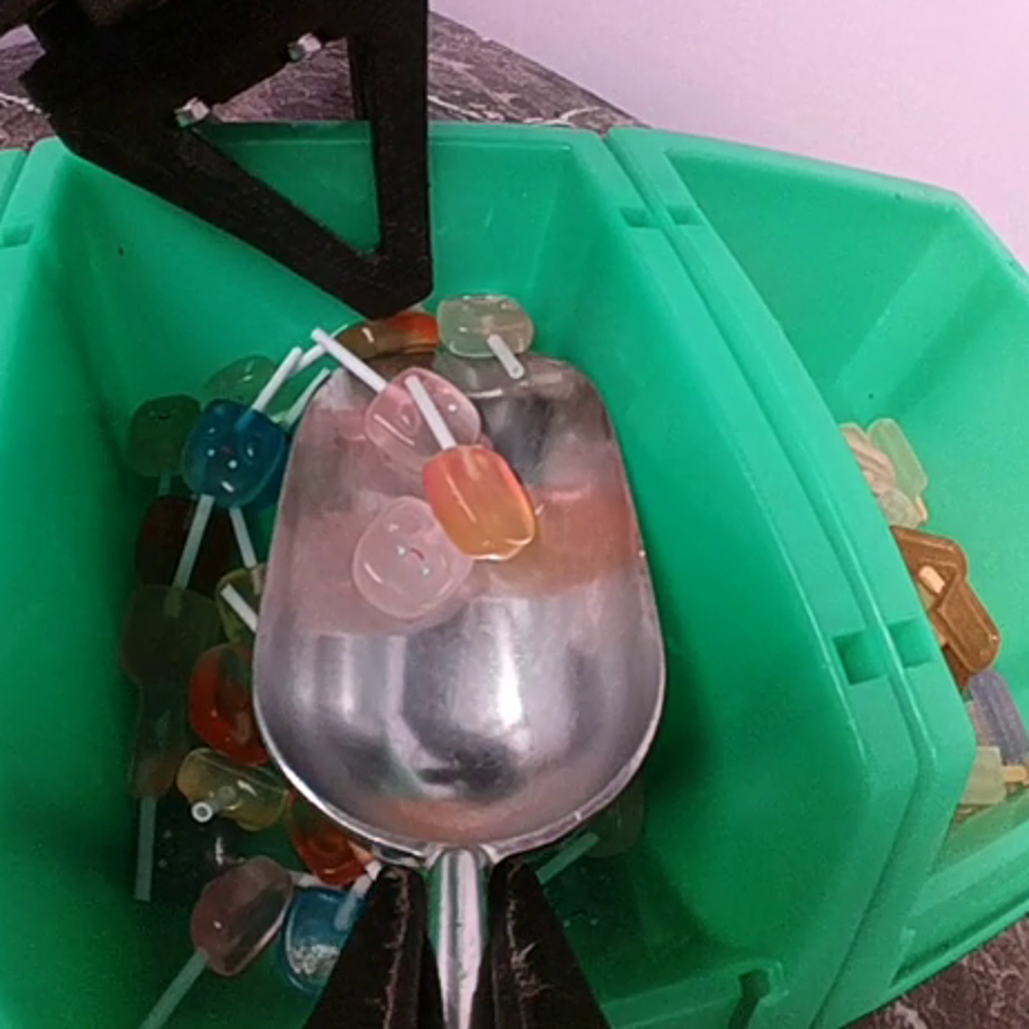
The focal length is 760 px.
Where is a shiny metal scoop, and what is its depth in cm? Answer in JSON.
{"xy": [464, 731], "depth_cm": 9.0}
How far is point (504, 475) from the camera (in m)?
0.111
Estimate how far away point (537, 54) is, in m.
0.499
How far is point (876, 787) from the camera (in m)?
0.076
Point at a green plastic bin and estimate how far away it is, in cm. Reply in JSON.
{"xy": [865, 297], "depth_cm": 19.6}
